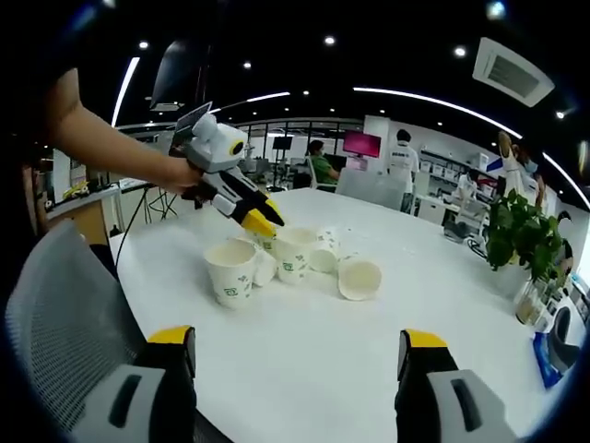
Physically, the paper cup located at (324, 256) is about 8.8 centimeters in length.
The true width of the paper cup located at (324, 256) is 4.4 centimeters.
Judging by eye, the paper cup located at (324, 256) is 35.3 centimeters from the camera.
